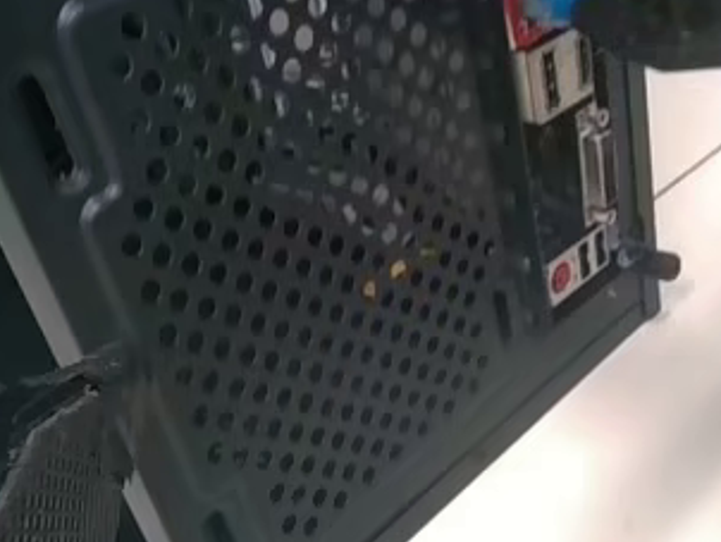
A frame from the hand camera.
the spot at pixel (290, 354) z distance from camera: 218 millimeters
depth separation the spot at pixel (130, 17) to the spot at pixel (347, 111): 38 millimeters
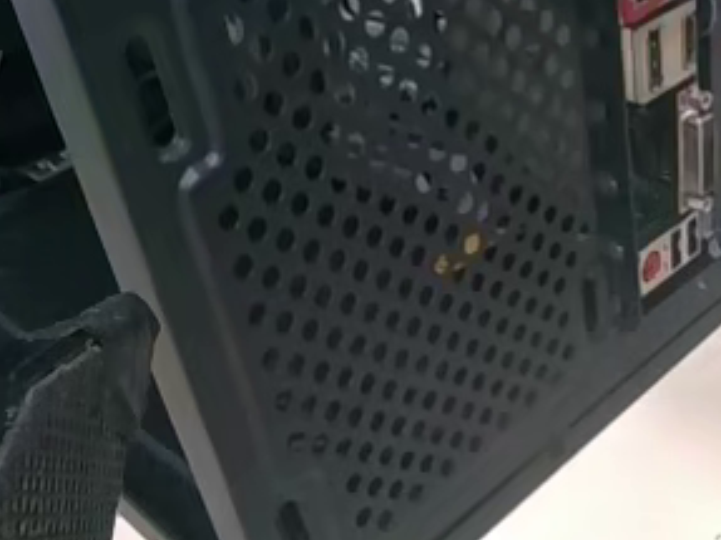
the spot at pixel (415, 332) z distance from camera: 224 millimeters
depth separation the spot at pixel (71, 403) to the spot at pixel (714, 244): 218 millimeters
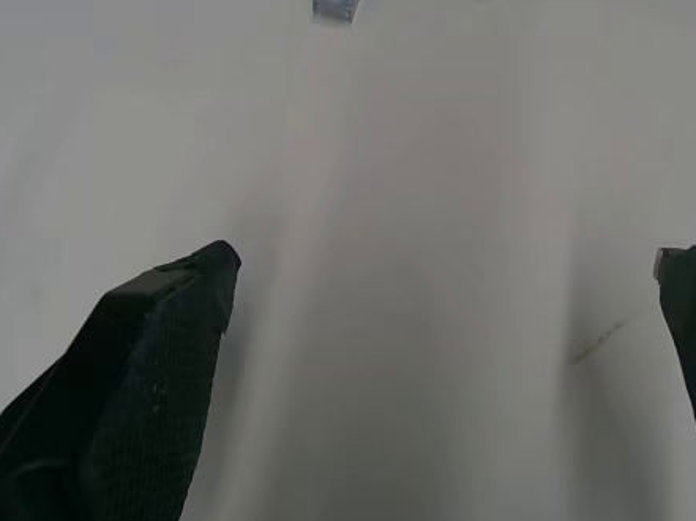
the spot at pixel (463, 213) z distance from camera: 148 millimeters
